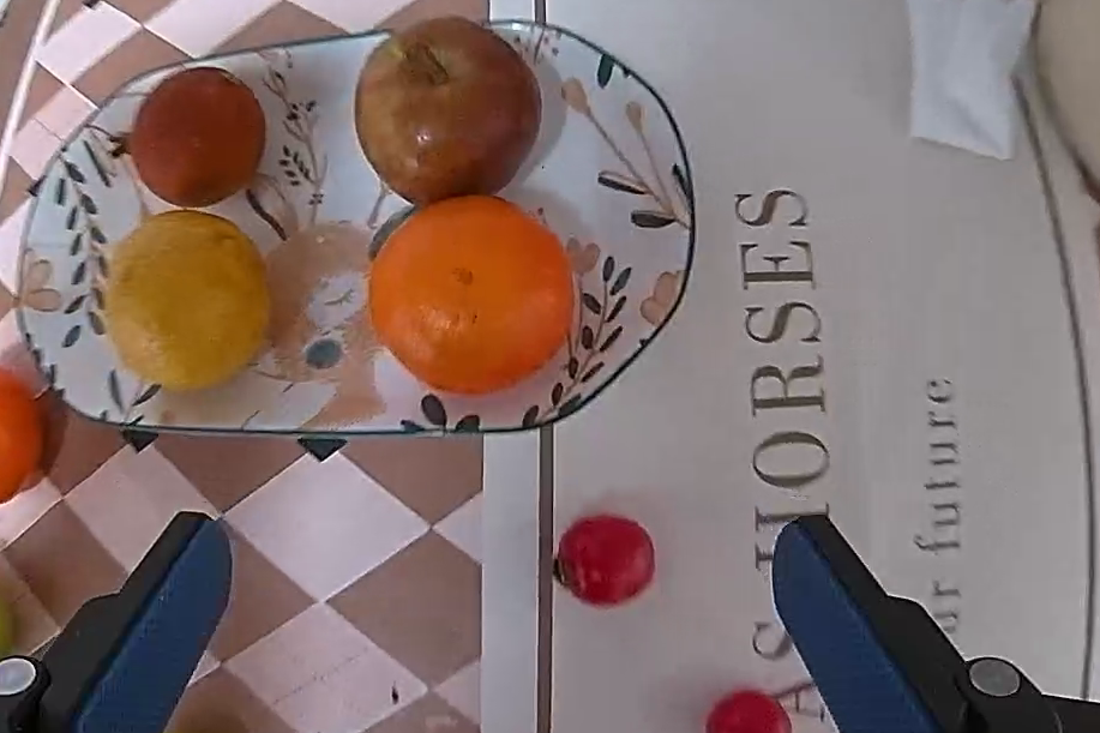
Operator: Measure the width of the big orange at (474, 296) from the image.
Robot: 6.1 cm.
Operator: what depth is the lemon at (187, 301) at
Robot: 22.6 cm.
